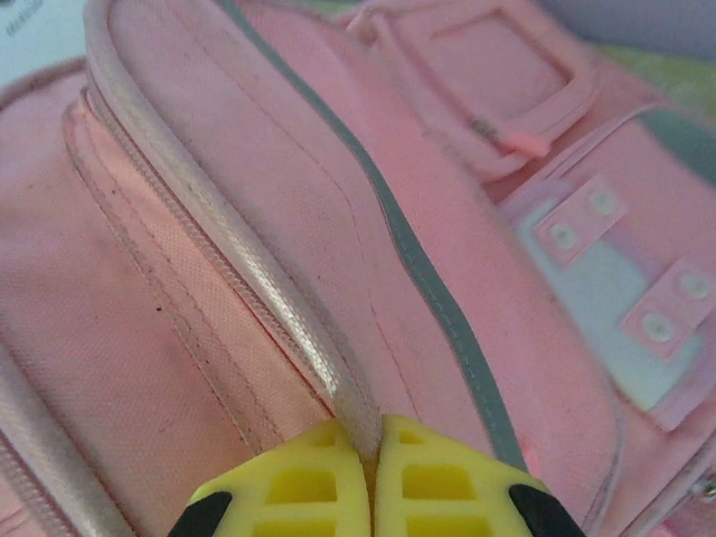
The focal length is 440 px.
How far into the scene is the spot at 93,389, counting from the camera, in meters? Somewhere near 0.098 m.
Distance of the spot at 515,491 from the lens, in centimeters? Roughly 6.1 cm.
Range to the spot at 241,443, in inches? It's roughly 4.1 in from the lens.
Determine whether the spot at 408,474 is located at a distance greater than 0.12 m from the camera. No
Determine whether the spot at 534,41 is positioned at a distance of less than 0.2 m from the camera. No
